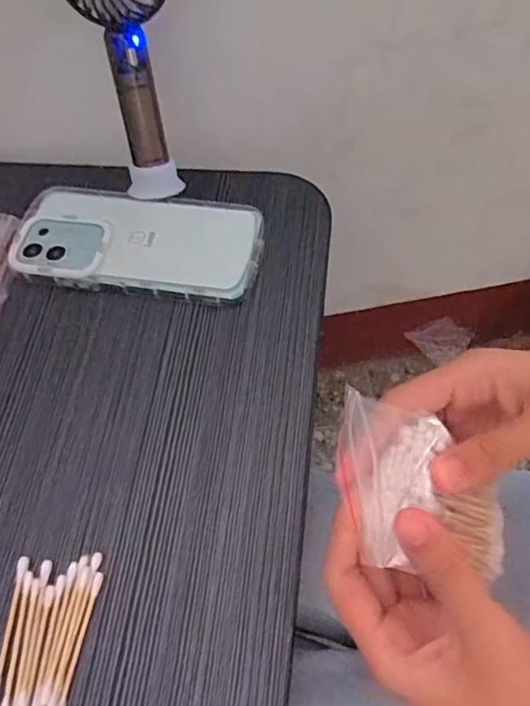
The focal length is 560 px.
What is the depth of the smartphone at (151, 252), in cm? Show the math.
Edge pixels: (16, 230), (260, 257)
Real span parallel to the image plane: about 17.0 cm
Span in the image = sqrt((260 - 16)^2 + (257 - 230)^2) = 245 px
Depth = focal length * real span / span in the image = 560 * 17.0 / 245 = 38.9 cm
